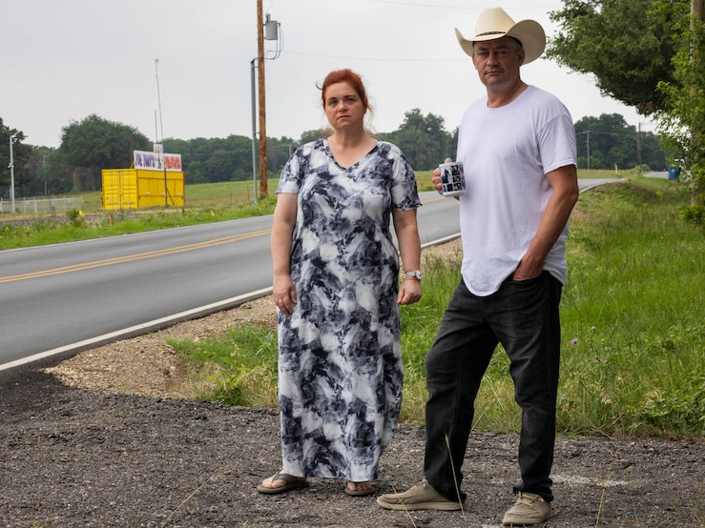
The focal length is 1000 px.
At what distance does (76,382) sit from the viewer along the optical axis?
7553 mm

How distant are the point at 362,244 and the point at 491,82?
95cm

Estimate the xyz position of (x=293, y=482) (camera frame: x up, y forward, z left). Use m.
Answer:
(-1.01, 4.63, 0.27)

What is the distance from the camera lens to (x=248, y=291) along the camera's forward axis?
12655 mm

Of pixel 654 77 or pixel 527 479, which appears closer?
pixel 527 479

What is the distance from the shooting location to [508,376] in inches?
279

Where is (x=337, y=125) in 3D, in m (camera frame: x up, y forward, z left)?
(0.64, 4.61, 0.07)

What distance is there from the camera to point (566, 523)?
402 centimetres

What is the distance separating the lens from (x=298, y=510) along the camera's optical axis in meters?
4.32

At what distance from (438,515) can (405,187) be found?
4.87 ft

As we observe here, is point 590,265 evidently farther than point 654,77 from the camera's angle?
No

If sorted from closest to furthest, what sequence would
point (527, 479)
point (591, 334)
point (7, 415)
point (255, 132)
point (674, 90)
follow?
point (527, 479)
point (7, 415)
point (591, 334)
point (674, 90)
point (255, 132)

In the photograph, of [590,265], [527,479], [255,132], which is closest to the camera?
[527,479]

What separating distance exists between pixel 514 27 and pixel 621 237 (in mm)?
12619

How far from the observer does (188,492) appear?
455 centimetres

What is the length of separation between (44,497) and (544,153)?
2645 millimetres

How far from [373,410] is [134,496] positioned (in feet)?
3.73

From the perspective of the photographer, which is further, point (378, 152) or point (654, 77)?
point (654, 77)

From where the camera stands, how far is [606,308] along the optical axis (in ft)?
30.2

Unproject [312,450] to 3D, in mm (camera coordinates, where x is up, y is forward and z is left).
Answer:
(-864, 4629, 186)

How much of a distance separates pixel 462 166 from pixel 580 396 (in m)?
2.35

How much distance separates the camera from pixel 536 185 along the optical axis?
400cm

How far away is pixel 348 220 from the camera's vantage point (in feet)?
14.8
